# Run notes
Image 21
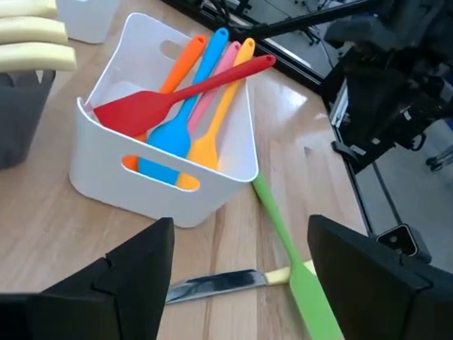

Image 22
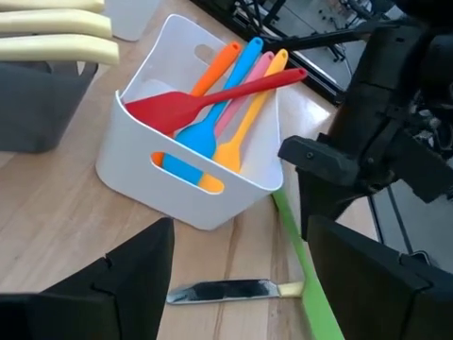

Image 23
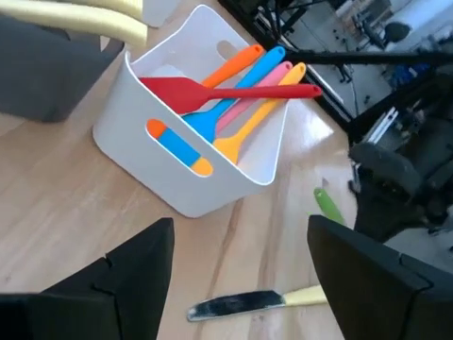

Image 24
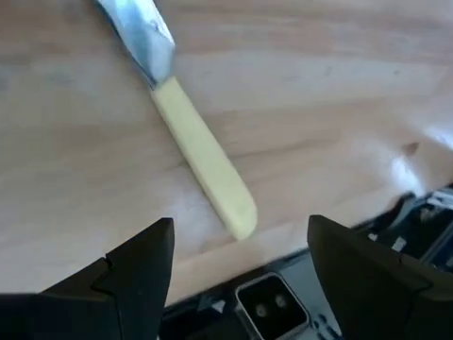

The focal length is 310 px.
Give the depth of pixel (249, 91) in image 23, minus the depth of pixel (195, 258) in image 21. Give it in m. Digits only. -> 0.059
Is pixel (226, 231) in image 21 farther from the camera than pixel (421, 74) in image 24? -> yes
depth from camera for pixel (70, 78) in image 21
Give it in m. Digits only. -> 0.318
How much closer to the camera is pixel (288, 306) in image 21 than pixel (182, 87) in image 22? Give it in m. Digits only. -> 0.104
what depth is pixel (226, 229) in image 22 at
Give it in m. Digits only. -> 0.288
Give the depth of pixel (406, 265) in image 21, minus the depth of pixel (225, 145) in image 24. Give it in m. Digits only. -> -0.074
